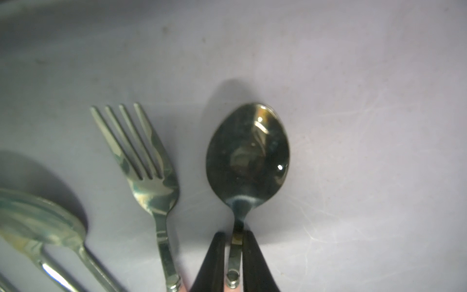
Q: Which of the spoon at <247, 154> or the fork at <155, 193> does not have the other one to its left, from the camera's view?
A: The fork
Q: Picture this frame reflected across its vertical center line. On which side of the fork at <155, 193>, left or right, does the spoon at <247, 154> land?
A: Left
